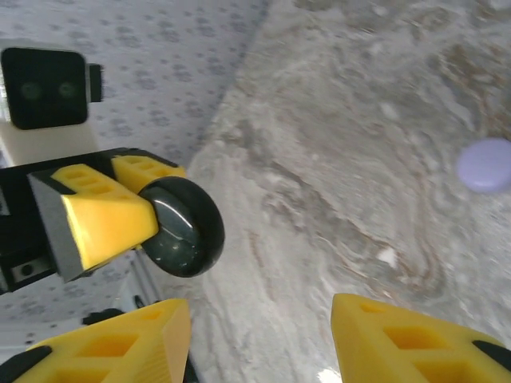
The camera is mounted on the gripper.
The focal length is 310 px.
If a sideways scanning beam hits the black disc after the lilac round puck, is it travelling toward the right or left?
left

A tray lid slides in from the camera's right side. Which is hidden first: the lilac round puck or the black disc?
the lilac round puck

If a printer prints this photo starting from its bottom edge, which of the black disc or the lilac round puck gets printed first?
the black disc

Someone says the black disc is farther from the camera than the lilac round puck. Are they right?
no

